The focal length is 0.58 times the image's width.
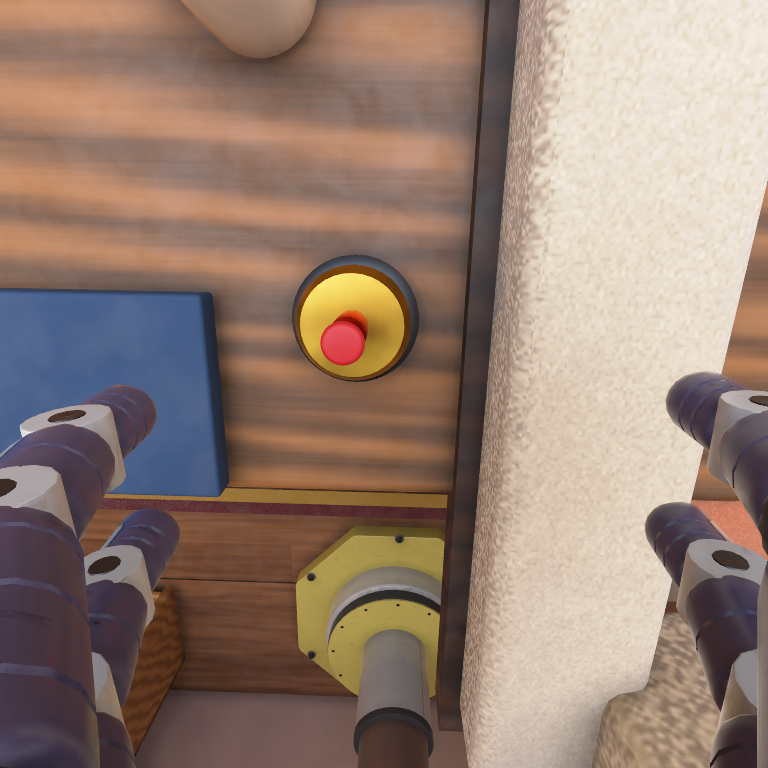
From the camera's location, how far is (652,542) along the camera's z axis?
0.195 meters

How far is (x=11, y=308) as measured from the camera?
0.365 m

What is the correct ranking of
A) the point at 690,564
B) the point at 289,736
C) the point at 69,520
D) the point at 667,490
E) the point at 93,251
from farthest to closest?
the point at 289,736 > the point at 93,251 > the point at 667,490 > the point at 690,564 > the point at 69,520

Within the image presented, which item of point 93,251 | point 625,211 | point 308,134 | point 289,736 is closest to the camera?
point 625,211

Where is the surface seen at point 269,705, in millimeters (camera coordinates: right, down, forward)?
(-357, 1002, 1430)

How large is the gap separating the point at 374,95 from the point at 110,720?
14.88 inches

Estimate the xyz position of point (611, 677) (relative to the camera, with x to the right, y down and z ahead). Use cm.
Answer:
(18.1, 23.3, 36.4)

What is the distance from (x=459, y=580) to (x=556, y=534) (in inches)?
5.70

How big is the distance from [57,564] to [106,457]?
2.53 inches

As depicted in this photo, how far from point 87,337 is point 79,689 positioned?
0.371 m

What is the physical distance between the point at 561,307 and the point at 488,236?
0.316 ft

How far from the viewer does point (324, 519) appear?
127.5 cm

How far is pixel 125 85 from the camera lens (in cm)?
34.2

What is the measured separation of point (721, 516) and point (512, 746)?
287 mm

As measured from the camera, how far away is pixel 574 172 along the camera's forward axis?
26.0cm

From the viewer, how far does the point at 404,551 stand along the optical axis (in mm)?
1244

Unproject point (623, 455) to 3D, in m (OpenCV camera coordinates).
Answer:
(0.161, 0.048, 0.309)

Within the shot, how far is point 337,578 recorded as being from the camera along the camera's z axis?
4.186ft

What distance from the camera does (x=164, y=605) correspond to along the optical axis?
4.247 feet

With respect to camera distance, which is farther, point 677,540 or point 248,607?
point 248,607

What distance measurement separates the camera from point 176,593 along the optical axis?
1364 mm

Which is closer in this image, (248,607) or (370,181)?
(370,181)

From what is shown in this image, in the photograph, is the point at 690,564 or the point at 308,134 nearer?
the point at 690,564
